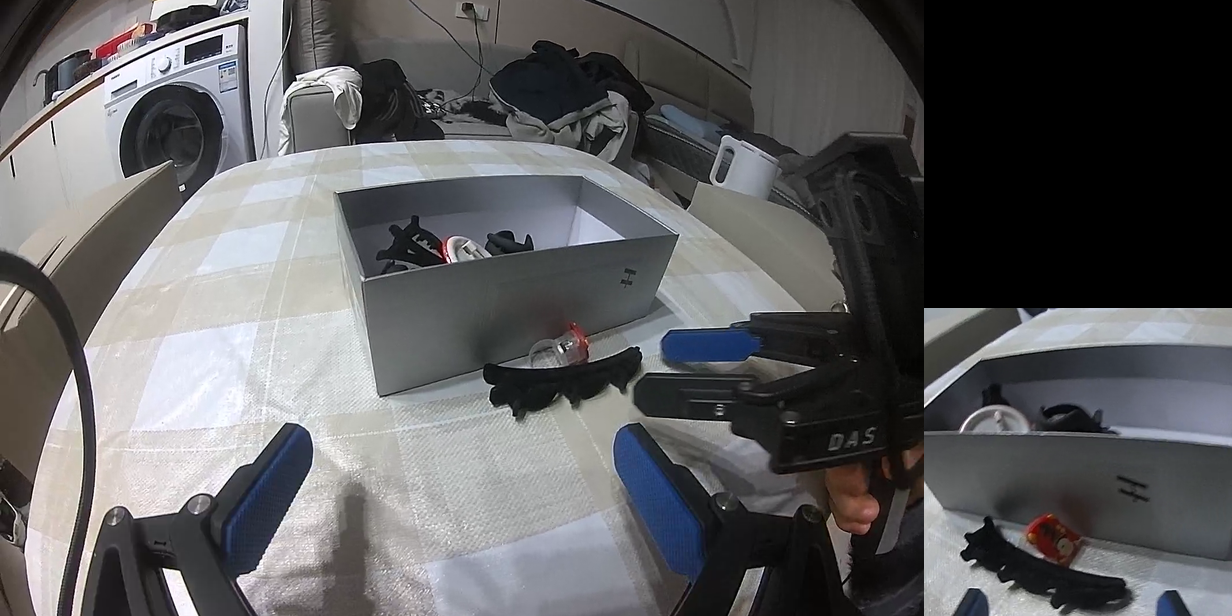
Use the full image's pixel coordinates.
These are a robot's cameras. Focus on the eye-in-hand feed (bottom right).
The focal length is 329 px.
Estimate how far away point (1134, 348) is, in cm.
17.4
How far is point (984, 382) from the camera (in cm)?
22.5
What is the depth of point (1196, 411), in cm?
18.7
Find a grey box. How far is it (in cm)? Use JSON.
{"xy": [1092, 481], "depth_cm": 13.2}
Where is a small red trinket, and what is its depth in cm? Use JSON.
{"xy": [1054, 538], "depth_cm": 15.3}
